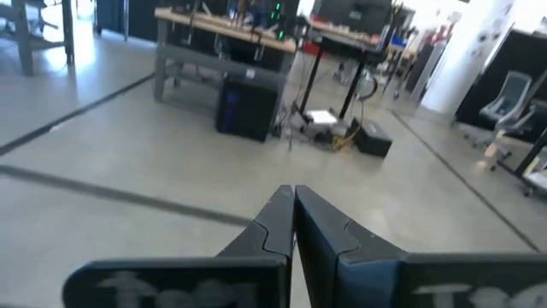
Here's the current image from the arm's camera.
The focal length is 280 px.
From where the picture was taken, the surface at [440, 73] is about 5.45 m away.
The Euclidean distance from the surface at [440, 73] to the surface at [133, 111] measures 5.60 m.
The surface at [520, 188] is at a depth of 3.11 m.
